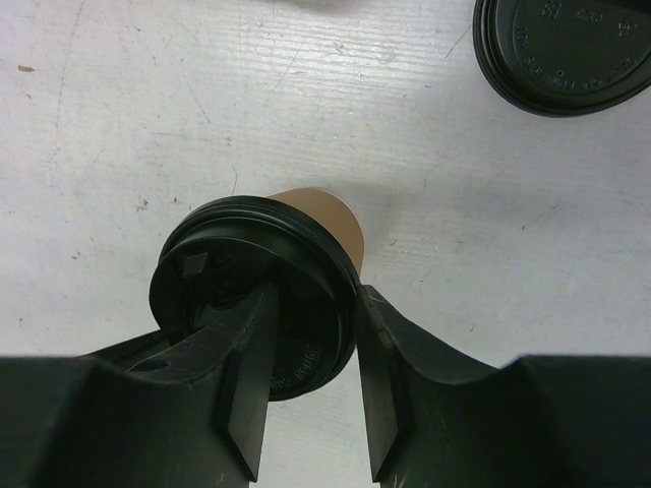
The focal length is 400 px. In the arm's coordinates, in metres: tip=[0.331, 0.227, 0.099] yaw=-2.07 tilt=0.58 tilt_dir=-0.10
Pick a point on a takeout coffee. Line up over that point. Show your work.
Takeout coffee: at (326, 208)
Spot straight below the gripper: (315, 293)
Offset right in the picture ≈ -0.013 m (measured parallel to the ground, though from here the point appears right of the landing spot)
Offset up in the picture ≈ 0.013 m
Picture right, in the arm's axes = (cos(yaw), sin(yaw)) = (cos(-2.07), sin(-2.07)) = (-0.479, -0.878)
Picture up, in the arm's axes = (-sin(yaw), cos(yaw)) = (0.878, -0.479)
Move = offset right * picture right + offset up * picture up = -0.013 * (-0.479, -0.878) + 0.013 * (0.878, -0.479) = (0.018, 0.005) m
Target = tip + move = (0.331, 0.227) + (0.018, 0.005) = (0.349, 0.232) m
Distance to move = sqrt(0.018^2 + 0.005^2) = 0.019 m
Lined up to begin with (within 0.02 m)? 0.019 < 0.02, so yes
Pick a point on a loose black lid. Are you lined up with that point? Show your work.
Loose black lid: at (565, 51)
Spot straight below the gripper: (315, 293)
Offset right in the picture ≈ 0.090 m
Offset up in the picture ≈ 0.089 m
Picture right, in the arm's axes = (cos(yaw), sin(yaw)) = (cos(-2.07), sin(-2.07)) = (-0.479, -0.878)
Picture up, in the arm's axes = (-sin(yaw), cos(yaw)) = (0.878, -0.479)
Move = offset right * picture right + offset up * picture up = 0.090 * (-0.479, -0.878) + 0.089 * (0.878, -0.479) = (0.035, -0.122) m
Target = tip + move = (0.331, 0.227) + (0.035, -0.122) = (0.366, 0.105) m
Distance to move = sqrt(0.035^2 + (-0.122)^2) = 0.127 m
Lined up (within 0.02 m)? 0.127 >= 0.02, so no
